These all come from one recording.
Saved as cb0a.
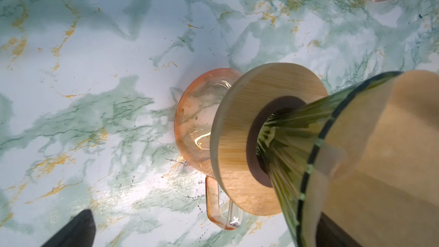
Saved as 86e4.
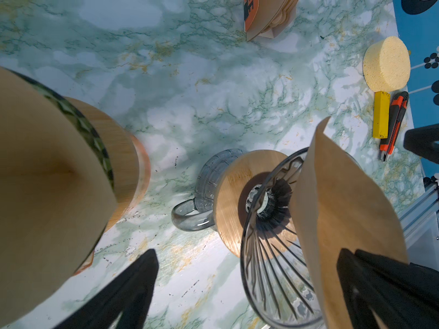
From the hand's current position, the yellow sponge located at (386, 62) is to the right.
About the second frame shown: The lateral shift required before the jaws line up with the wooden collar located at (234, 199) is 1 cm left.
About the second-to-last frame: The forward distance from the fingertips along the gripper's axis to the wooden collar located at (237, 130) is 5 cm.
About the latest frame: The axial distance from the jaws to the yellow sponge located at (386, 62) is 33 cm.
